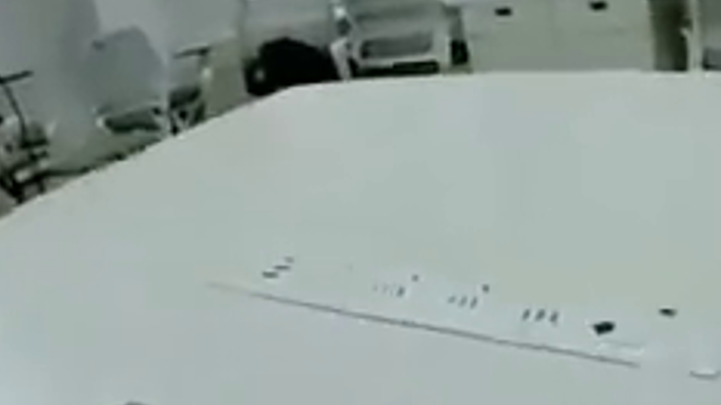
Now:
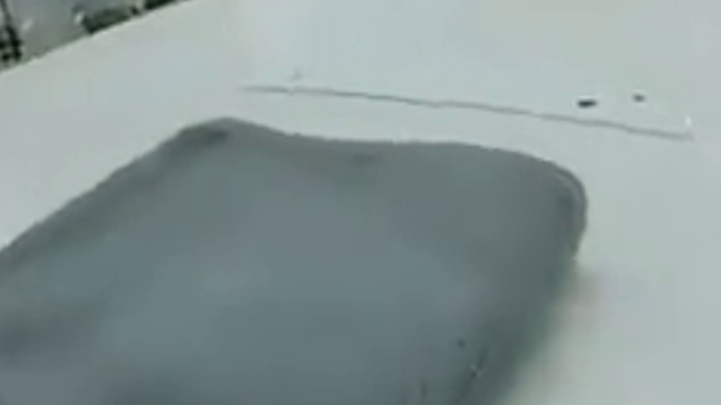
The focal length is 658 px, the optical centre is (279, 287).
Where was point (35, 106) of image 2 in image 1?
[13, 285]
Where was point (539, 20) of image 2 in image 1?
[557, 170]
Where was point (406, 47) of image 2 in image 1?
[405, 224]
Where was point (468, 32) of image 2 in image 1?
[476, 196]
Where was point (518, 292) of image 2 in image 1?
out of view
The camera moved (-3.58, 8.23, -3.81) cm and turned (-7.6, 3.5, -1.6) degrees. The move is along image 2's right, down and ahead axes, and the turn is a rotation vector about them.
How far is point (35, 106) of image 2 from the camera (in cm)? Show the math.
Match in image 1: (13, 285)
Lens distortion: too large to triangulate
Estimated depth: about 52.7 cm
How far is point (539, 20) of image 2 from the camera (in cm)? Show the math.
Match in image 1: (557, 170)
Lens distortion: too large to triangulate
Estimated depth: about 48.8 cm
